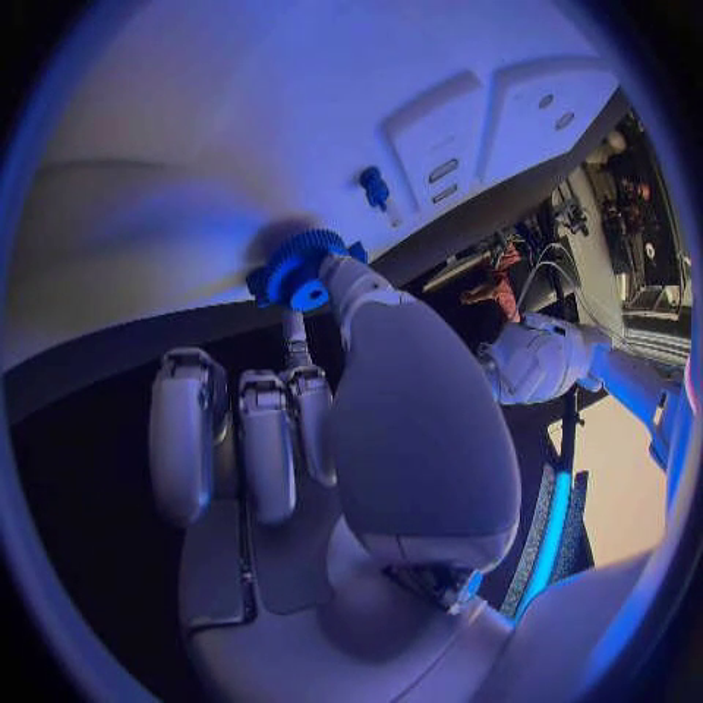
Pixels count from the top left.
Looking at this photo, is the spot at <365, 132> farther from the camera than the small blue peg at <375, 186>?
[a] Yes [b] No
b

Need to know the nearer one: the spot at <268, 180> or the spot at <317, 201>.
[a] the spot at <268, 180> [b] the spot at <317, 201>
a

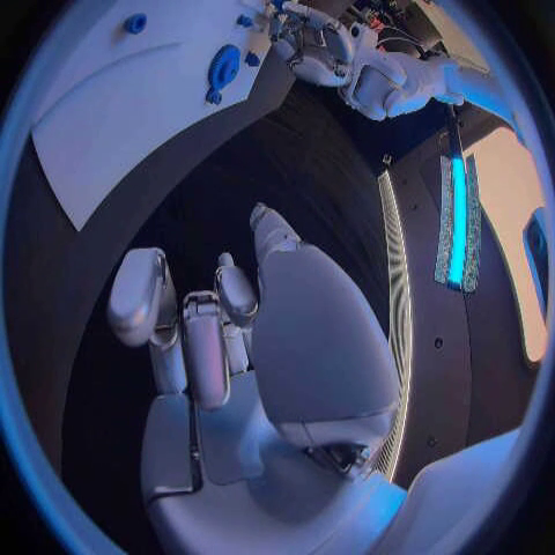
Looking at this photo, is the spot at <164, 153> farther from the camera than the spot at <213, 121>?
[a] No [b] Yes
a

Need to know the nearer one: the spot at <158, 139> or the spot at <146, 206>.
[a] the spot at <158, 139> [b] the spot at <146, 206>
a

